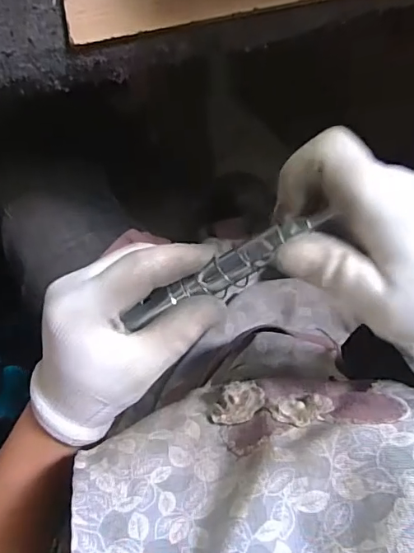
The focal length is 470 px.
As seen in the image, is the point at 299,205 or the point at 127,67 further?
the point at 127,67

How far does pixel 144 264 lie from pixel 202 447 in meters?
0.102

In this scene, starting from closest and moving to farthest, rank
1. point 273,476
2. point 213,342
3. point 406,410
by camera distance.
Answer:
point 273,476 < point 406,410 < point 213,342

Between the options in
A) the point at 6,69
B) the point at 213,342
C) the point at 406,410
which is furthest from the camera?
the point at 213,342

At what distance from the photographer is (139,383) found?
0.826 ft

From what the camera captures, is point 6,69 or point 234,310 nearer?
point 6,69

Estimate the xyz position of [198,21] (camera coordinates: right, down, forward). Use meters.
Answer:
(-0.006, -0.146, 0.295)

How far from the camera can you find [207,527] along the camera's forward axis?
0.206m

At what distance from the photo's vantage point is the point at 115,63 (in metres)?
0.305

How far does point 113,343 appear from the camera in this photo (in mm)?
243

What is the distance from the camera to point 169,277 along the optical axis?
0.820ft

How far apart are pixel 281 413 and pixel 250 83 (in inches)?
27.45

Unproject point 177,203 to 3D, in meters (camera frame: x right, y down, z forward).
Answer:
(-0.054, -0.120, 0.835)

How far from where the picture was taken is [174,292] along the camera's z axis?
26.4 cm

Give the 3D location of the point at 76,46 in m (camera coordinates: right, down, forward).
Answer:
(-0.080, -0.136, 0.297)

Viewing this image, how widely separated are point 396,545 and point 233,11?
0.938 feet

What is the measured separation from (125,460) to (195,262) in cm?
11.2

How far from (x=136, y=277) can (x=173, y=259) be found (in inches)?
0.92

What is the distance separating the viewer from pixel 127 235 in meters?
0.487

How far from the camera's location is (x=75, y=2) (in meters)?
0.295

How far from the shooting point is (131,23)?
29.4 centimetres

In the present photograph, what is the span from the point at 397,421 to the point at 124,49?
0.853 ft

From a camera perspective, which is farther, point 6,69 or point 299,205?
point 6,69
